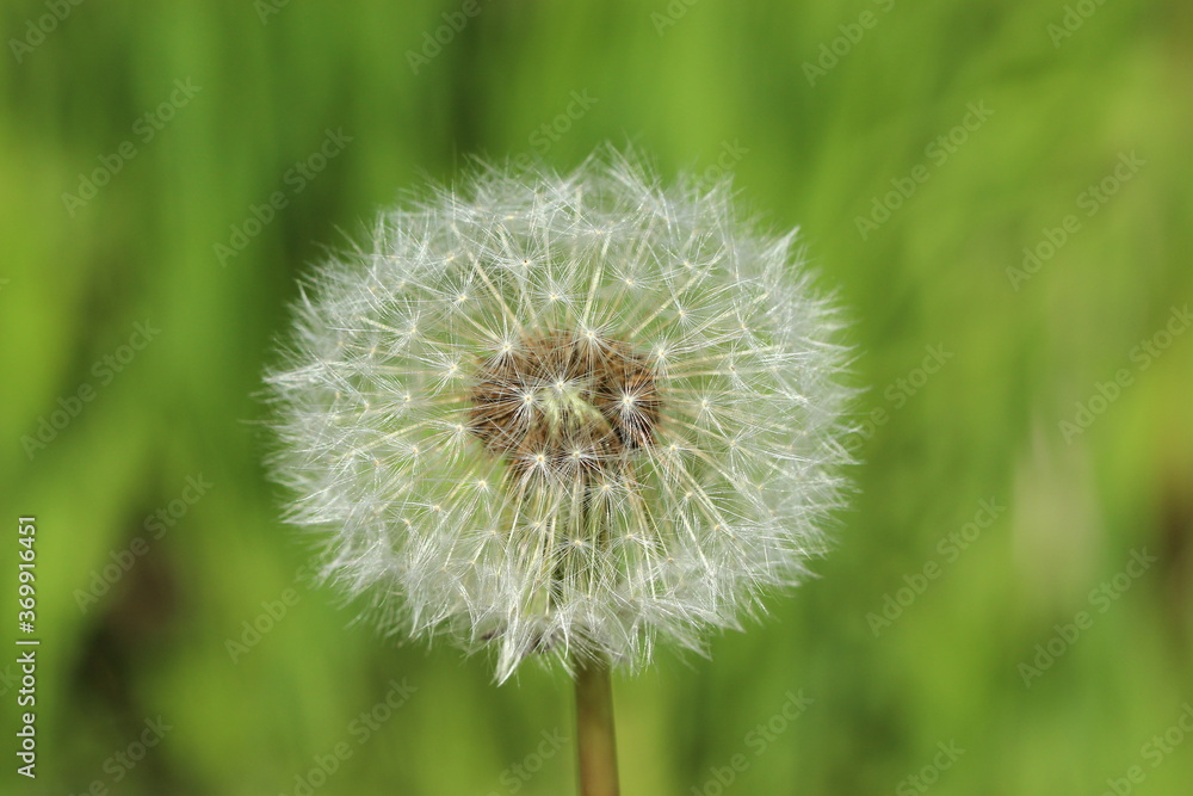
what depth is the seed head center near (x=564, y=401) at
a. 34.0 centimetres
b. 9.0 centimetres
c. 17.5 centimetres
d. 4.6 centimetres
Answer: b
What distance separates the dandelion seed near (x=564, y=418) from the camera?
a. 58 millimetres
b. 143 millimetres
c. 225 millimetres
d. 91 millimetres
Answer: d
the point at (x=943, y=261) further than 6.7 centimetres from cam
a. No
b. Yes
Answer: b
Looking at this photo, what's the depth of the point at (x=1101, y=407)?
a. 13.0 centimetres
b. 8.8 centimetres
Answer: a
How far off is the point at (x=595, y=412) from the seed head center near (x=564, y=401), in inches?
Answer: 0.1 inches
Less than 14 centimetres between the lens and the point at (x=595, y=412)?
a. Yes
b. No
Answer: a
